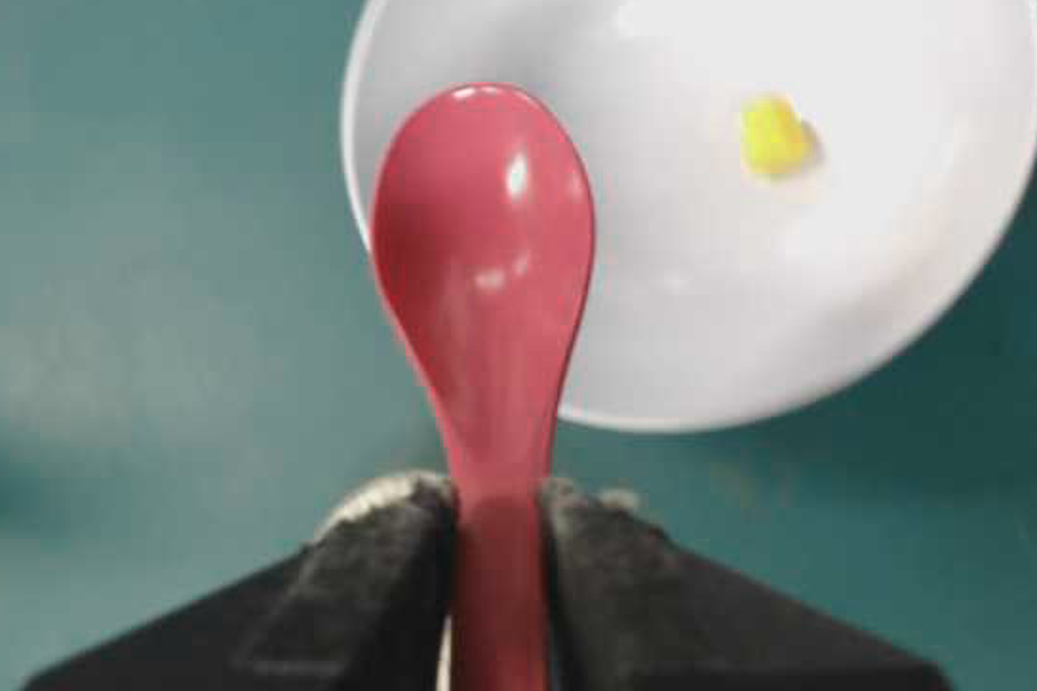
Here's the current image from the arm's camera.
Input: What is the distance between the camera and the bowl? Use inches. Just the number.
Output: 10.8
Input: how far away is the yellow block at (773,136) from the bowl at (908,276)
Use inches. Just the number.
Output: 2.1
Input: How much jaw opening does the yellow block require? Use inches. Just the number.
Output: 0.6
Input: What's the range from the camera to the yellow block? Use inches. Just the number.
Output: 11.9
